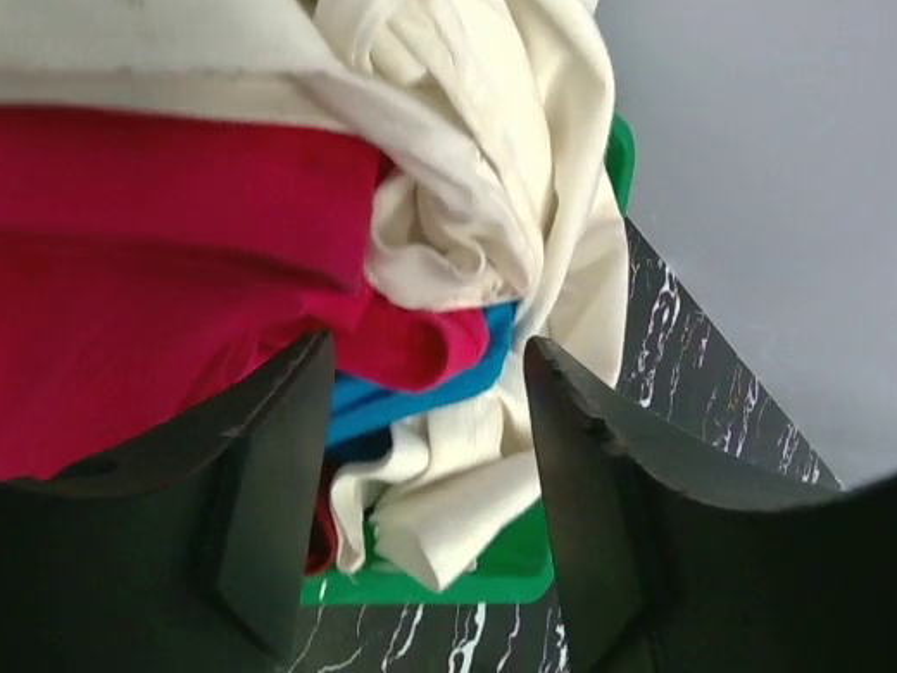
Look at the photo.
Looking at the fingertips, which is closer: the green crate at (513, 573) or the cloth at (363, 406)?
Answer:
cloth
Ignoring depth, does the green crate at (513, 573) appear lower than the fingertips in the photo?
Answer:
yes
